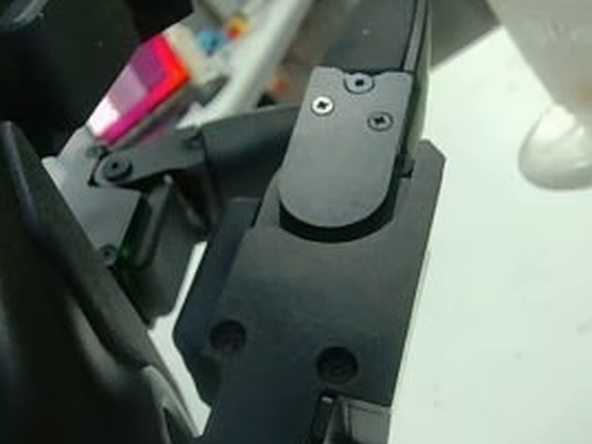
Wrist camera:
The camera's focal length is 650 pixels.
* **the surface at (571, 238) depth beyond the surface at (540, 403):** 3 inches
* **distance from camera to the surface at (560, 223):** 15 inches
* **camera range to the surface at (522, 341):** 13 inches
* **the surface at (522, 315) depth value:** 13 inches
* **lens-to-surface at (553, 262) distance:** 14 inches
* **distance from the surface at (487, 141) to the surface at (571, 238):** 6 inches
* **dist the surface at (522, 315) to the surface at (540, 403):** 2 inches
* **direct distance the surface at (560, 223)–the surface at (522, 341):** 3 inches
